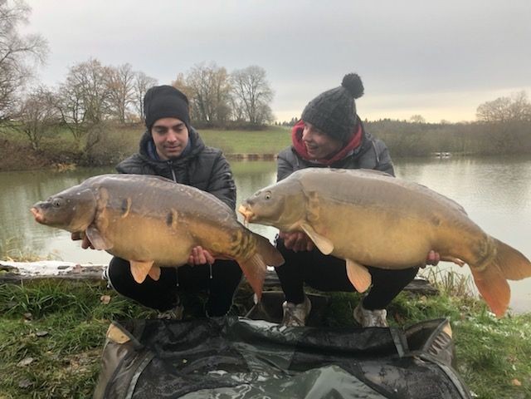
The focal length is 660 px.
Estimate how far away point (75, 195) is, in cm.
244.2
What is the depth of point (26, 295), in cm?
317.9
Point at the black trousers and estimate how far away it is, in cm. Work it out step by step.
Pixel: (336, 277)
Opposite edges: (275, 268), (406, 285)
Size in pixels = sqrt((406 - 275)^2 + (285 - 268)^2) = 132 px
Physical size ≈ 56.9 cm
Distance from the camera = focal length * physical size / size in pixels = 660 * 56.9 / 132 = 284.5 cm
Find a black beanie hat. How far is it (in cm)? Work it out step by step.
Pixel: (336, 109)
Opposite edges: (320, 130), (359, 77)
Size in pixels = sqrt((359 - 320)^2 + (130 - 77)^2) = 66 px
Physical size ≈ 28.7 cm
Distance from the camera = focal length * physical size / size in pixels = 660 * 28.7 / 66 = 287.0 cm
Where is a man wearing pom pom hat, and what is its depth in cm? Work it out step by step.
Pixel: (333, 150)
Opposite edges: (343, 78), (362, 325)
Size in pixels = sqrt((362 - 343)^2 + (325 - 78)^2) = 248 px
Physical size ≈ 109.3 cm
Distance from the camera = focal length * physical size / size in pixels = 660 * 109.3 / 248 = 290.9 cm
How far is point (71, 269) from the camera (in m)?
3.339
